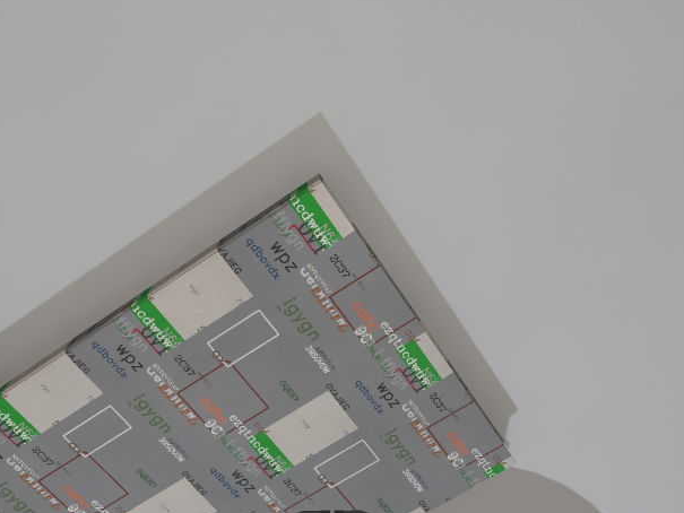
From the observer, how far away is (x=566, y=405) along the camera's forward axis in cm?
25.4

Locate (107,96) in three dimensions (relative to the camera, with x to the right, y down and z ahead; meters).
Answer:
(-0.079, -0.054, 0.200)

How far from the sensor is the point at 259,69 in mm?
200

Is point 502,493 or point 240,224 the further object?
point 502,493

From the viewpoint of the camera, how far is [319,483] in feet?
0.812

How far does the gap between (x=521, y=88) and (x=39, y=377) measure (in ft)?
0.677

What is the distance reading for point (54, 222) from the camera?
0.214 m

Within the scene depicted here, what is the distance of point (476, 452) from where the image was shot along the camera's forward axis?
24.7 centimetres

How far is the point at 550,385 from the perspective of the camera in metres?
0.250

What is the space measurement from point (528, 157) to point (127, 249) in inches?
5.95

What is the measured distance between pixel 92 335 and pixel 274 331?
0.220 feet

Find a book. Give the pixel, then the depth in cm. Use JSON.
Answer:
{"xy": [242, 396], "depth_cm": 23.1}

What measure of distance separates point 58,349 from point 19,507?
0.072 metres

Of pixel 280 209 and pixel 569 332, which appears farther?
pixel 569 332

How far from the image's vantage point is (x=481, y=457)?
248 mm

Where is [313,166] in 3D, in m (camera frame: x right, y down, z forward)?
(-0.010, -0.032, 0.212)

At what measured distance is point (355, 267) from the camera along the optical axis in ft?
0.706

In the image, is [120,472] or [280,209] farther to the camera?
[120,472]
